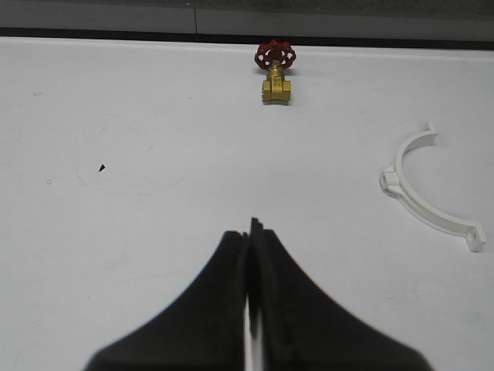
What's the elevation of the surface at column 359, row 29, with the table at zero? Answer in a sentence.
It's 2.2 cm up.
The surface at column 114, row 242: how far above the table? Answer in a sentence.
Its height is 0.0 cm.
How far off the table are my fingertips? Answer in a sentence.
The drop is 20.7 cm.
